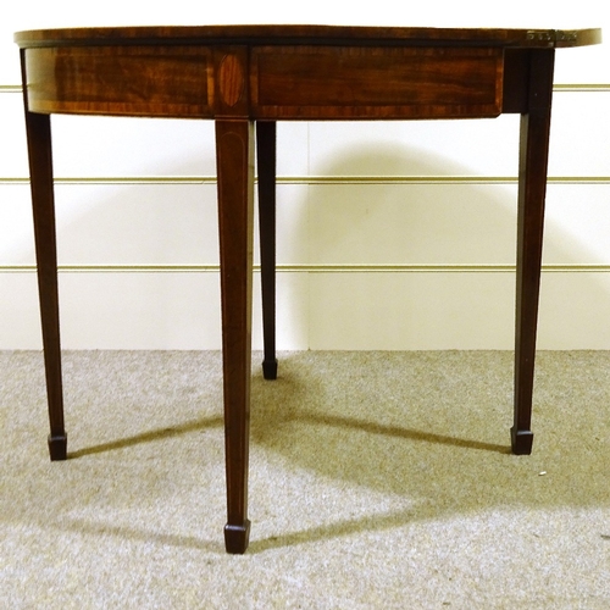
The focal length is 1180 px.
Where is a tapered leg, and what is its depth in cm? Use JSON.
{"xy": [234, 314], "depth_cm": 163.8}
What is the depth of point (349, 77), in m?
1.582
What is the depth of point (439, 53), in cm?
160.4
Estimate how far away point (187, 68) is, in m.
1.575
